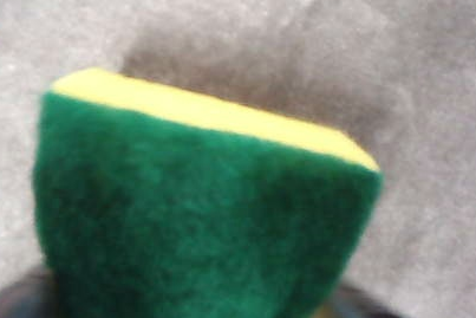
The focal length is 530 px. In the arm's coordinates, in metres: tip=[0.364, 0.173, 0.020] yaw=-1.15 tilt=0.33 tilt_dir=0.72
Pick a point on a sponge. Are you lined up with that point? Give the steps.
Sponge: at (202, 218)
Going straight down, the gripper lands at: (181, 271)
Error right in the image: about 0.006 m
Error up in the image: about 0.017 m
Image right, in the arm's axes = (cos(yaw), sin(yaw)) = (cos(-1.15), sin(-1.15)) = (0.408, -0.913)
Image up, in the arm's axes = (-sin(yaw), cos(yaw)) = (0.913, 0.408)
Move = error right * image right + error up * image up = 0.006 * (0.408, -0.913) + 0.017 * (0.913, 0.408) = (0.018, 0.001) m
Target = tip + move = (0.364, 0.173) + (0.018, 0.001) = (0.382, 0.174) m
Length of the move = sqrt(0.018^2 + 0.001^2) = 0.018 m
Lined up (within 0.02 m)? 0.018 < 0.02, so yes
